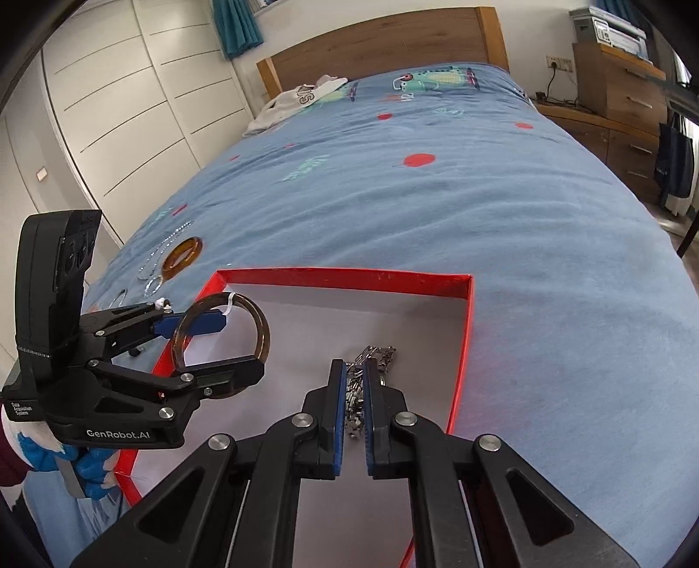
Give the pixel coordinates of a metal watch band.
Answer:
[374, 356]

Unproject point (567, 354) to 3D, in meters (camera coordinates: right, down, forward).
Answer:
(0.110, 0.029, 0.107)

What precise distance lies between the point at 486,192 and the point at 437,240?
3.46 inches

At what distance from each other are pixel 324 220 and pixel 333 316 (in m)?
0.129

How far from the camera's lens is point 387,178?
30.0cm

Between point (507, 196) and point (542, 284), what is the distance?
113 millimetres

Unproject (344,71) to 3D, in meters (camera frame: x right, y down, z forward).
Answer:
(-0.070, -1.385, 1.218)

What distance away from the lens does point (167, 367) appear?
174mm

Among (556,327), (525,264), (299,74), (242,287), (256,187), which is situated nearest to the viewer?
(556,327)

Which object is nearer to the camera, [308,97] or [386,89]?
[386,89]

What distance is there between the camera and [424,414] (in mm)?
118

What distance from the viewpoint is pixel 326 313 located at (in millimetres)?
181

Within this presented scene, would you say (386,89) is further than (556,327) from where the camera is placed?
Yes

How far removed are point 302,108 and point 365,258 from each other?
4.266ft

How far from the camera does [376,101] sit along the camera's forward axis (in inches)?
31.97

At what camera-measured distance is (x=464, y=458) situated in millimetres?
63

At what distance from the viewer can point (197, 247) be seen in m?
0.315

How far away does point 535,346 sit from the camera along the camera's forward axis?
0.383 ft
